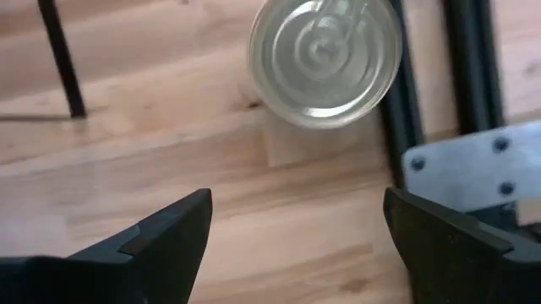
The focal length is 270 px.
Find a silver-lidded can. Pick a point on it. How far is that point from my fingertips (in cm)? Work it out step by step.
Where the fingertips would meet: at (302, 198), depth: about 10.9 cm
Silver-lidded can: at (325, 47), depth: about 15.8 cm
Forward = object depth - fingertip depth = 15.8 - 10.9 = 4.9 cm
Right of the fingertips: about 1.9 cm
Down from the fingertips: about -7.9 cm
Total distance = sqrt(forward^2 + right^2 + down^2) = sqrt(4.9^2 + 1.9^2 + (-7.9)^2) = 9.5 cm
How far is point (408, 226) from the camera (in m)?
0.09
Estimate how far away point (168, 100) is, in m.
0.20
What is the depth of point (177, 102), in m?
0.20
